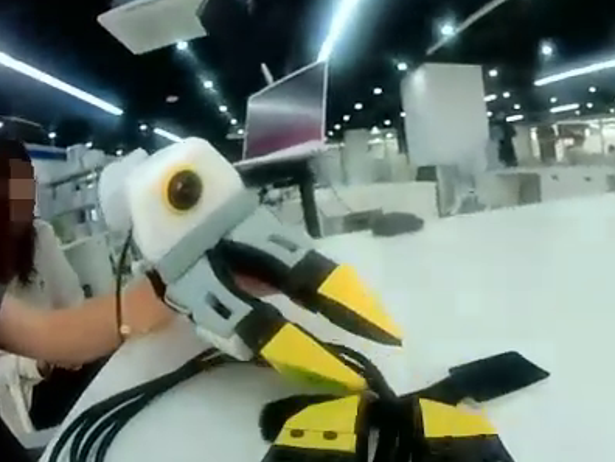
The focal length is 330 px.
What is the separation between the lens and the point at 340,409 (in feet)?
0.307

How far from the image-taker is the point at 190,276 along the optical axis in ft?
0.624

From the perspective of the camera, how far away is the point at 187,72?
4.044 metres

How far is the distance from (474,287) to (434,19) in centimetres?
420.3

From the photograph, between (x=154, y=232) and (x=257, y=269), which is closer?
(x=154, y=232)

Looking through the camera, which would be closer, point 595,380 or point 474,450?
point 474,450

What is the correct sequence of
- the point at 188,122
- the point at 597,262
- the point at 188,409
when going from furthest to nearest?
the point at 188,122 > the point at 597,262 > the point at 188,409

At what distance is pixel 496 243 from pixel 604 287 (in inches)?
7.98

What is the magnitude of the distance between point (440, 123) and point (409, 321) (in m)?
4.600

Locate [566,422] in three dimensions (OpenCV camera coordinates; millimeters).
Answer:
(101, 82, 87)

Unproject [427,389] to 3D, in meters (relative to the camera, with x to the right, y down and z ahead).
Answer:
(0.057, 0.081, 0.144)

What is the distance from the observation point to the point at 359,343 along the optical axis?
212mm

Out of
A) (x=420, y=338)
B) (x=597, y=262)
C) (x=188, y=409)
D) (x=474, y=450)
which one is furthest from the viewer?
(x=597, y=262)

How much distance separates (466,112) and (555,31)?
5.964 feet

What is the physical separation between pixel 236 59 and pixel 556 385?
1.191m

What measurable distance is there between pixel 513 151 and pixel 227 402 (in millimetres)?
4684

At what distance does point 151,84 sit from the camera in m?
4.158

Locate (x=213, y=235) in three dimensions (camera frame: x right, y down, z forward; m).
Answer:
(-0.058, 0.002, 0.197)

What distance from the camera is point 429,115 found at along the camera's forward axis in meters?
4.242

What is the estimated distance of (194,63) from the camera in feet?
12.536

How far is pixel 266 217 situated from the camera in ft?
0.695

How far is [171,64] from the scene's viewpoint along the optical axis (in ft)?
12.261

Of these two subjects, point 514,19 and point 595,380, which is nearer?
point 595,380
